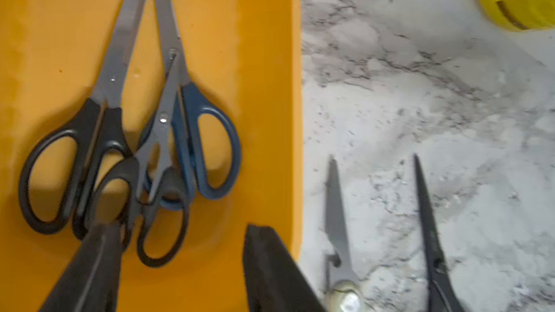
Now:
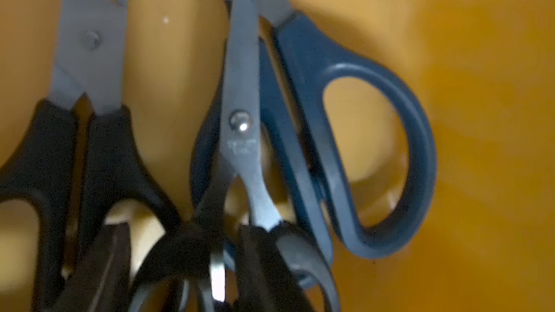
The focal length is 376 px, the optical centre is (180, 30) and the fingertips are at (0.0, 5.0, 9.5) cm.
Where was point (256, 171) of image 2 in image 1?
[166, 140]
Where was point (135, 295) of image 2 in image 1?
[107, 183]
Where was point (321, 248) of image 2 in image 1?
[189, 190]
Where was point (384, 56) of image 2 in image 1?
[224, 108]
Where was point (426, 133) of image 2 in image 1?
[238, 145]
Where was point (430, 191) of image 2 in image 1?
[238, 171]
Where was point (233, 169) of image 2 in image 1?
[156, 137]
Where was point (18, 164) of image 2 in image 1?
[74, 122]
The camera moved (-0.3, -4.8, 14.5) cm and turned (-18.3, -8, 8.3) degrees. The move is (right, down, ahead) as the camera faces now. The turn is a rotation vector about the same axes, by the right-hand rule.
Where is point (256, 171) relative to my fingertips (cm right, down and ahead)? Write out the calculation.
In image 1: (166, 140)
Lens distortion: small
Corrected for the turn = (166, 140) rotated by (18.3, 8, -8.3) degrees = (225, 14)
Disparity in y = 14 - 171 = -157 px
Pixels from centre = 14 - 30 = -16 px
Depth = (focal length · move down - pixels from centre · move ahead) / disparity = (376 · (-4.8) - (-16) · 14.5) / (-157) = (-1804.8 - (-232)) / (-157) = -1572.8 / (-157) = 10.0 cm
Right of the camera ≈ 2.0 cm
Down from the camera ≈ 3.5 cm
Offset = (right, down, depth) - fingertips = (2.0, 3.5, 10.0) - (0.0, 5.0, 9.5) = (2.0, -1.5, 0.5) cm
Between the fingers? maybe
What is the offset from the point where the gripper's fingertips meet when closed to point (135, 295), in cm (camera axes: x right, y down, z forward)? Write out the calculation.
In image 1: (107, 183)
Lens distortion: small
Corrected for the turn = (107, 183) rotated by (18.3, 8, -8.3) degrees = (176, 59)
Disparity in y = 59 - 295 = -236 px
Pixels from centre = 59 - 30 = 29 px
Depth = (focal length · move down - pixels from centre · move ahead) / disparity = (376 · (-4.8) - 29 · 14.5) / (-236) = (-1804.8 - 420.5) / (-236) = -2225.3 / (-236) = 9.4 cm
Right of the camera ≈ -1.1 cm
Down from the camera ≈ 6.2 cm
Offset = (right, down, depth) - fingertips = (-1.1, 6.2, 9.4) - (0.0, 5.0, 9.5) = (-1.1, 1.2, -0.1) cm
Between the fingers? yes
